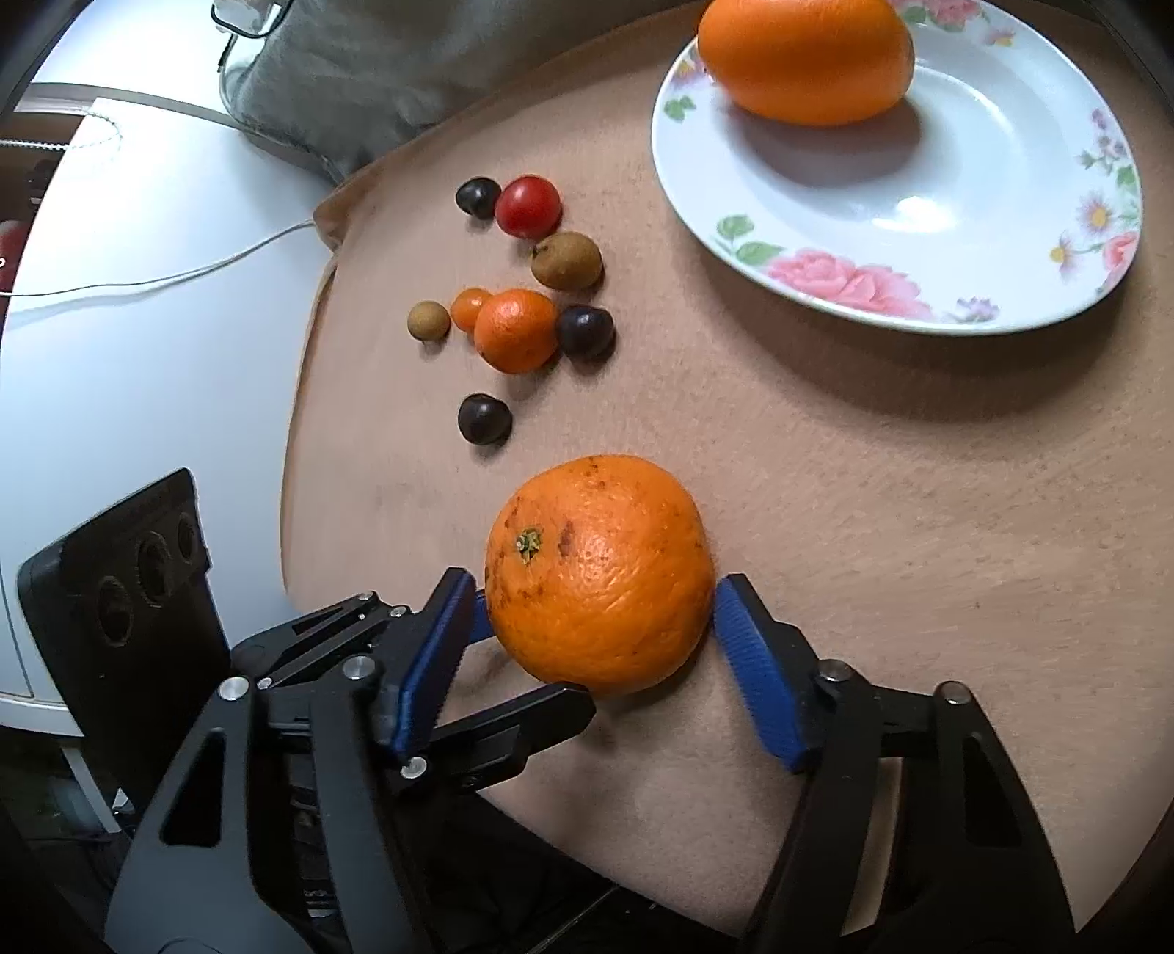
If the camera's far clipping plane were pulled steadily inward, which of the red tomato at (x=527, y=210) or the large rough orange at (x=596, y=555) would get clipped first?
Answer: the red tomato
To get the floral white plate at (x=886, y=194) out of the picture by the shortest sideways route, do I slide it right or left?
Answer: right
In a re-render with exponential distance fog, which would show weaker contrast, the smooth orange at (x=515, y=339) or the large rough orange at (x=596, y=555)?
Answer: the smooth orange
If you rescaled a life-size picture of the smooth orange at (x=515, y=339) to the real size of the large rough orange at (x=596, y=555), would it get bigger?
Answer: yes
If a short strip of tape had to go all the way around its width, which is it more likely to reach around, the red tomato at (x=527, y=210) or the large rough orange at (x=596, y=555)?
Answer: the red tomato
